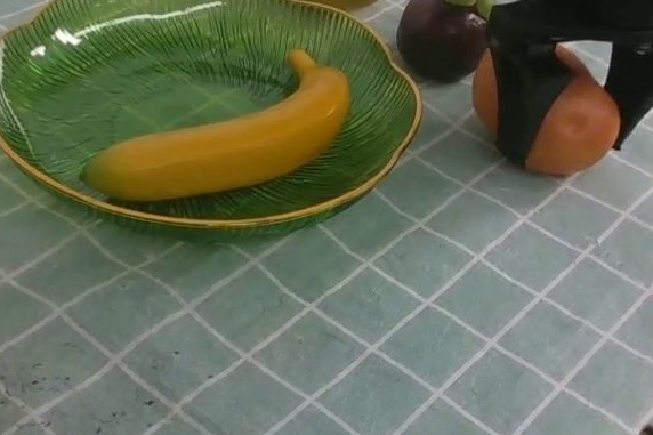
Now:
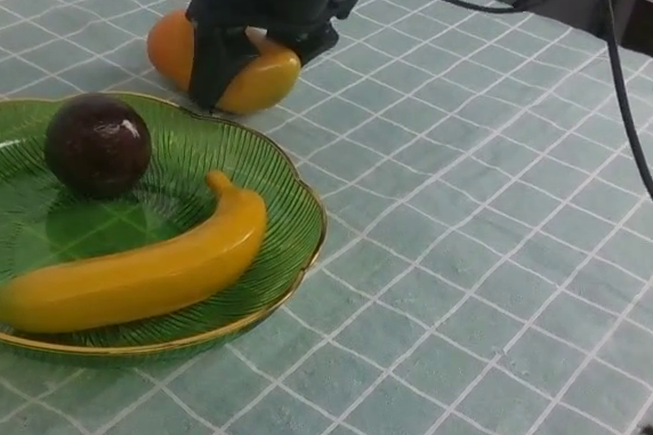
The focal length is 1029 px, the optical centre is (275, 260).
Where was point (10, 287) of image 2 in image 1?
[105, 154]
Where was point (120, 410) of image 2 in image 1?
[214, 282]
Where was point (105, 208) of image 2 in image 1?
[202, 91]
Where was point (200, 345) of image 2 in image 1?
[293, 223]
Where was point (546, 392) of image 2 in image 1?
[639, 282]
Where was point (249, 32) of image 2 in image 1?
moved
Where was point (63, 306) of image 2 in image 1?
[161, 180]
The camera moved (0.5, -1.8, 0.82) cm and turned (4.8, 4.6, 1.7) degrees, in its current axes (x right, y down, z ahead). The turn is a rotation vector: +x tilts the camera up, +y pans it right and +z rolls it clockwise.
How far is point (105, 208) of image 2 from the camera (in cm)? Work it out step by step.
Match in image 1: (202, 91)
Lens distortion: small
Corrected for the turn = (202, 91) rotated by (-4.8, -4.6, -1.7) degrees = (116, 181)
Shift in y = 181 - 208 = -27 px
Pixels from centre = 181 - 260 = -79 px
Depth = (focal length * move down - pixels from centre * move ahead) / shift = (1029 * (-1.8) - (-79) * 0.82) / (-27) = (-1852.2 - (-64.78)) / (-27) = -1787.42 / (-27) = 66.2 cm
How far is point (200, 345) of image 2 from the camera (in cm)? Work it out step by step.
Match in image 1: (293, 223)
Lens distortion: small
Corrected for the turn = (293, 223) rotated by (-4.8, -4.6, -1.7) degrees = (210, 310)
Shift in y = 310 - 345 = -35 px
Pixels from centre = 310 - 260 = 50 px
Depth = (focal length * move down - pixels from centre * move ahead) / shift = (1029 * (-1.8) - 50 * 0.82) / (-35) = (-1852.2 - 41) / (-35) = -1893.2 / (-35) = 54.1 cm
